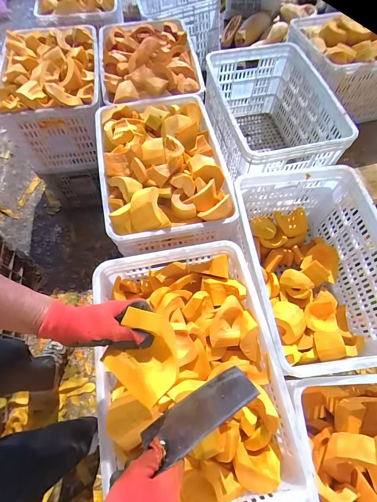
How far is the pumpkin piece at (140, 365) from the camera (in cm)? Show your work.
Edge pixels: (165, 317), (127, 390)
Actual size ≈ 11.9 cm
Size in the image = √((165 - 127)² + (390 - 317)²) = 82 px
Focal length ≈ 270 px
Depth = focal length · actual size / size in the image = 270 · 11.9 / 82 = 39.2 cm
